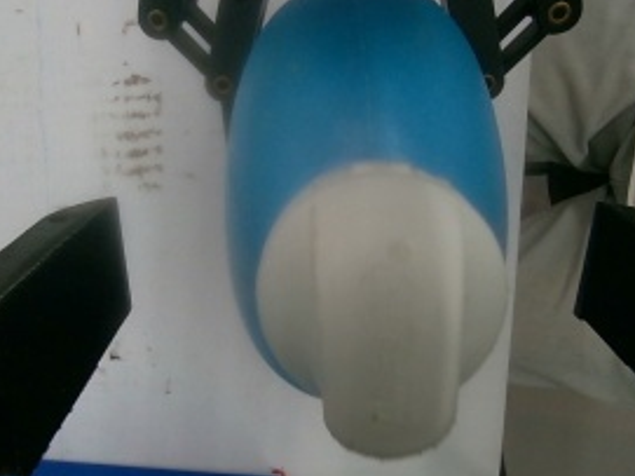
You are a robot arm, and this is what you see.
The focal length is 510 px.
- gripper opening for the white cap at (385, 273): 28 millimeters
